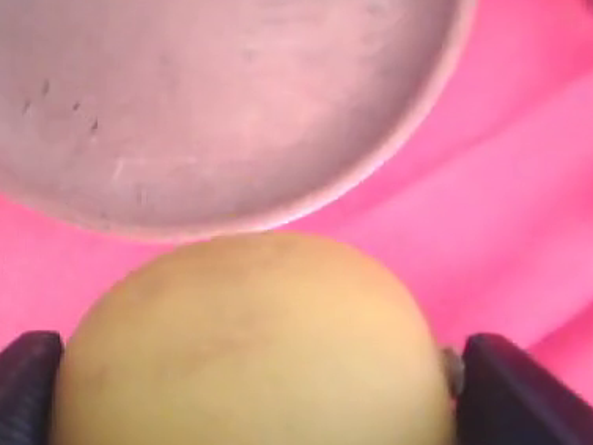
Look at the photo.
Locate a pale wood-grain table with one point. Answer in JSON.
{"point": null}
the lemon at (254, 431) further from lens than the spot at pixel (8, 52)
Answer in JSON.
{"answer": false}
